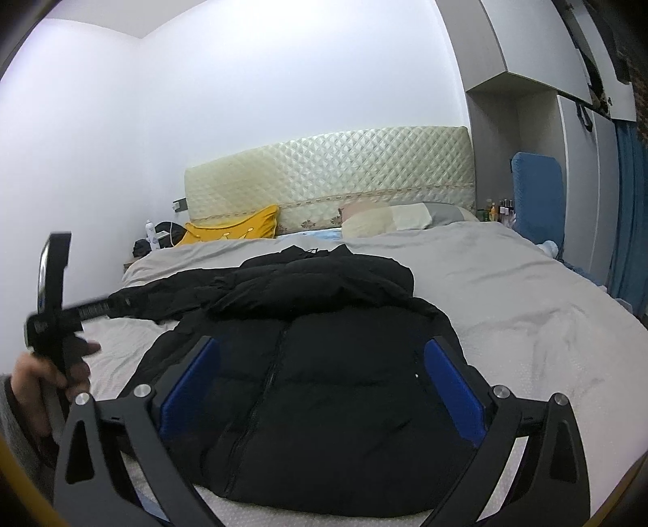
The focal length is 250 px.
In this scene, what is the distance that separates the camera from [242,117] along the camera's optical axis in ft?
4.080

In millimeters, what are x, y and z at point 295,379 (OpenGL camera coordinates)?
(-34, -148, -300)

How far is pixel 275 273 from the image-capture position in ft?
1.583

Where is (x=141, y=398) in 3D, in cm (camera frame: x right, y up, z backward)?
(-6.0, -4.4, -5.8)

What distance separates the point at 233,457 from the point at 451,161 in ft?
4.691

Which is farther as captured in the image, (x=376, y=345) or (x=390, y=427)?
(x=376, y=345)

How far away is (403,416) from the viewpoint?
223 millimetres

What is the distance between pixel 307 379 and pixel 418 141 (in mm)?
1252

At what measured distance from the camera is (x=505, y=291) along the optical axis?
46.5 cm

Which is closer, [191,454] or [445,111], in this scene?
[191,454]

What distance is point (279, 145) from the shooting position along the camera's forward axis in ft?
4.060

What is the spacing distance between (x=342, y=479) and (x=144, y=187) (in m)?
2.048

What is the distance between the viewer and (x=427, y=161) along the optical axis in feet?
3.738

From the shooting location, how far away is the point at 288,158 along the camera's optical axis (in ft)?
4.118

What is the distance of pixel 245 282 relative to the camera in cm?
47.2

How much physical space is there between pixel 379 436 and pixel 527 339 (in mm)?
308

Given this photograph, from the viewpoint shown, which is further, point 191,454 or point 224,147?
point 224,147

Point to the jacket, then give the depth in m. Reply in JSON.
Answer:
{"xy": [324, 365], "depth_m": 0.316}
